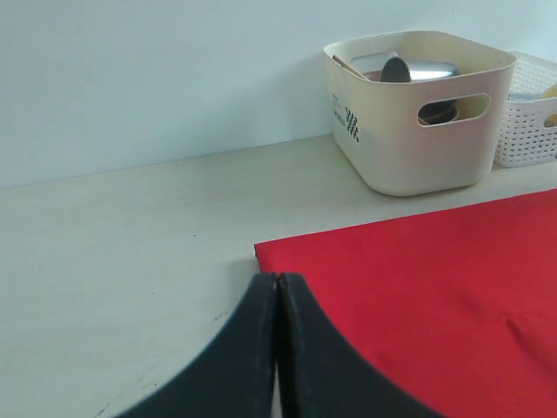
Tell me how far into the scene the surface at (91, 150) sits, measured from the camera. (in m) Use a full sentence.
The range from the camera to the surface at (91, 150) is 0.652 m.

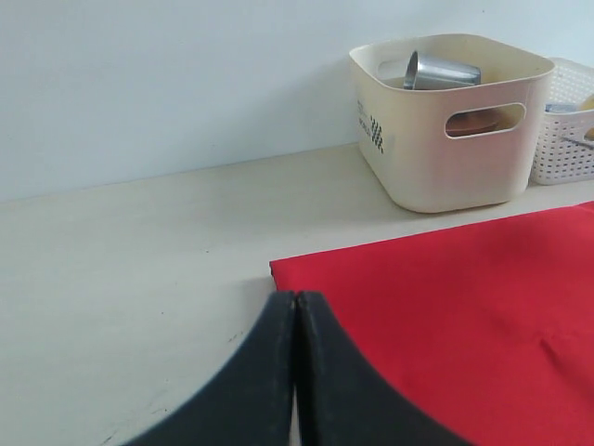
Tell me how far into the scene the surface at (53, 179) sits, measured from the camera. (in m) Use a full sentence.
The range from the camera to the surface at (53, 179) is 0.655 m.

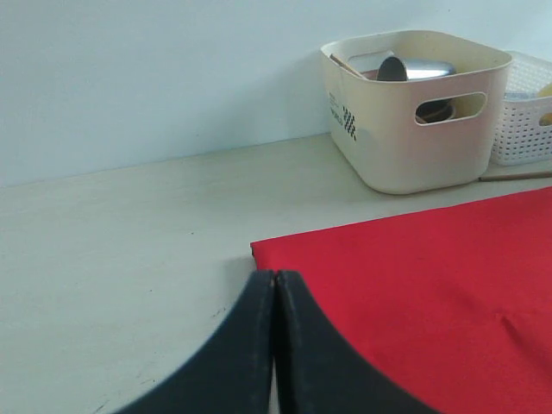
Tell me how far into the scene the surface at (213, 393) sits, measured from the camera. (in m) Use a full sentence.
The range from the camera to the surface at (213, 393) is 0.062 m.

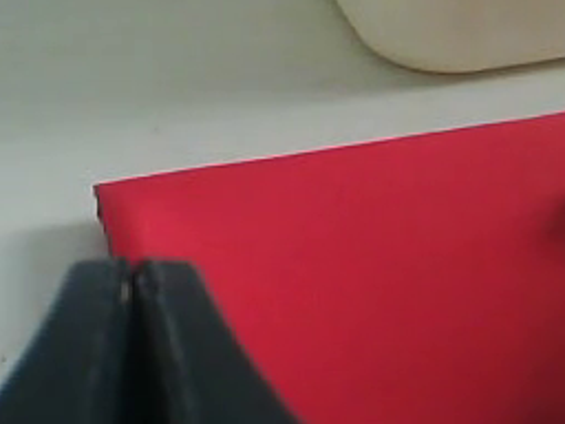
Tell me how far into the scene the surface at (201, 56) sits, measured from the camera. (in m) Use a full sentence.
The range from the camera to the surface at (201, 56) is 0.555 m.

